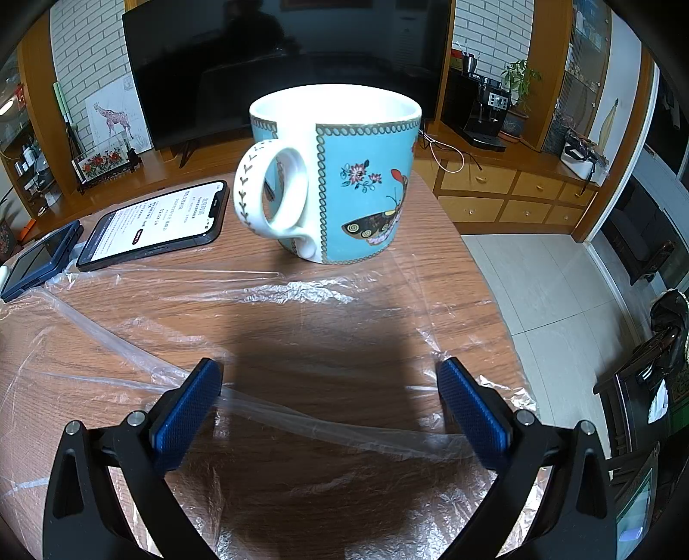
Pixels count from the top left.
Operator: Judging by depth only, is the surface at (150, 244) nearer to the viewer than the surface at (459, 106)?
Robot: Yes
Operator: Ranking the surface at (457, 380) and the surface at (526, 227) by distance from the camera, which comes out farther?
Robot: Of the surface at (457, 380) and the surface at (526, 227), the camera is farther from the surface at (526, 227).
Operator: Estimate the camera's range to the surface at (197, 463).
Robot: The surface at (197, 463) sits 8.1 cm from the camera.
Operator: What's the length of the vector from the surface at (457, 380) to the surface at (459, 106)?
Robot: The distance of the surface at (457, 380) from the surface at (459, 106) is about 135.3 cm.
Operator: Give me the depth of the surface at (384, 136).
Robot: The z-distance from the camera to the surface at (384, 136) is 8.4 cm.
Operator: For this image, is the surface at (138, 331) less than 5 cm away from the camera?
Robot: No
